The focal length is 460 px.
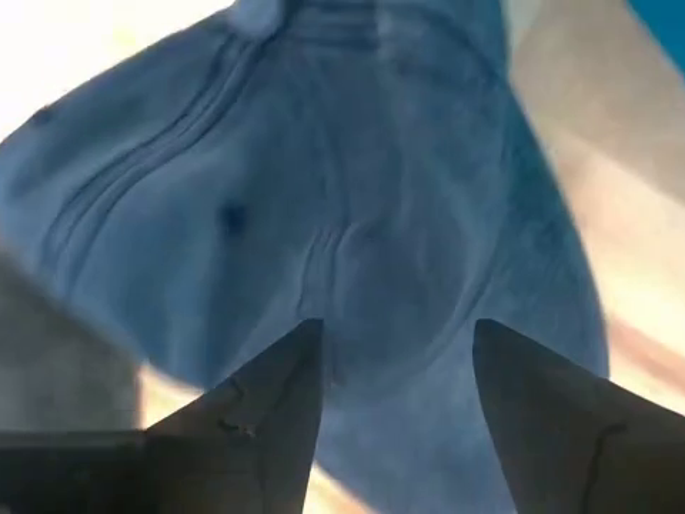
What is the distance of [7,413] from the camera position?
0.195 meters

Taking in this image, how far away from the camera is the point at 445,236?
161 mm

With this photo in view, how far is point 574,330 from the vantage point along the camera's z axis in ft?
0.542

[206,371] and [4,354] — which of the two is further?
[4,354]

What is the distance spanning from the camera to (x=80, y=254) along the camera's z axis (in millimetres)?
148

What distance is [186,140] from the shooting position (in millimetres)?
155

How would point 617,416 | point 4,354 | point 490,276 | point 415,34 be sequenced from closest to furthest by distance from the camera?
point 617,416 → point 415,34 → point 490,276 → point 4,354

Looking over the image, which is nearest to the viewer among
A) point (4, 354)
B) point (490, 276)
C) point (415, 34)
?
point (415, 34)

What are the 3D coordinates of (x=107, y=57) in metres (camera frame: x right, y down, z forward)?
(-0.084, -0.072, 0.170)

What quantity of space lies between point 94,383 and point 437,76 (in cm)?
19.0

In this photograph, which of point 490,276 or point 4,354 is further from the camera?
point 4,354

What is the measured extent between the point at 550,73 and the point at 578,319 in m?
0.086

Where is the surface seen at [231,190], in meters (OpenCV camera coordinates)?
(-0.037, -0.022, 0.159)

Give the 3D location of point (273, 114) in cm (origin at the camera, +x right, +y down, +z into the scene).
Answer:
(-2.3, -4.8, 15.6)

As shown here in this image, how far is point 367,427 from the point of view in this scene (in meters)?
0.187

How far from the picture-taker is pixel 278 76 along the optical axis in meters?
0.153

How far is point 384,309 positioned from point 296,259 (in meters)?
0.037

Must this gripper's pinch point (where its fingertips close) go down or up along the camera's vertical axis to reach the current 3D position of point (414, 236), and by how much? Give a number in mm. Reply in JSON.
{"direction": "up", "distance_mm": 26}

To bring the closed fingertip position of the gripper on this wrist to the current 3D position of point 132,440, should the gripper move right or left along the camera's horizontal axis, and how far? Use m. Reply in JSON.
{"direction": "left", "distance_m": 0.031}

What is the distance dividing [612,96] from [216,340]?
5.98 inches

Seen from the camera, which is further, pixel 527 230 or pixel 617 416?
pixel 527 230

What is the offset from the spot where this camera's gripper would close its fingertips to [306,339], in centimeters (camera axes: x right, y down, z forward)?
(-2.2, -0.3, -1.8)

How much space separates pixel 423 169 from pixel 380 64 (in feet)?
0.119

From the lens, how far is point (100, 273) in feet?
0.491

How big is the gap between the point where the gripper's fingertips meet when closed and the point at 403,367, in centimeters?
7.3

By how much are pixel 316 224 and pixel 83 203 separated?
0.244 feet

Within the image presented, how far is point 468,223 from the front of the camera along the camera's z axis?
6.27 inches
